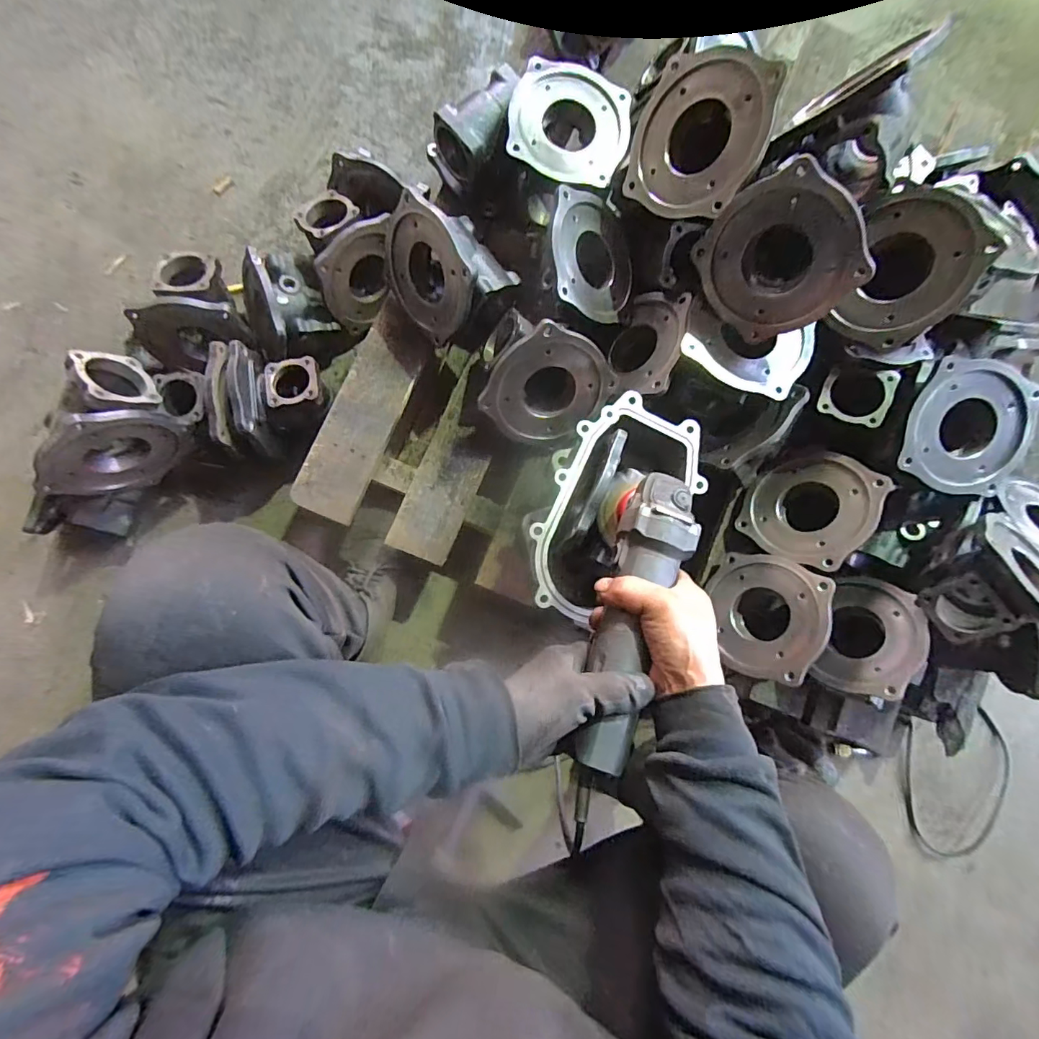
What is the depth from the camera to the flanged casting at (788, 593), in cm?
66.2
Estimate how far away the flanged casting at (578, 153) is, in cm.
64.5
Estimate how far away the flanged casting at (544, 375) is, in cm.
67.9
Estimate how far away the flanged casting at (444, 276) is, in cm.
67.7
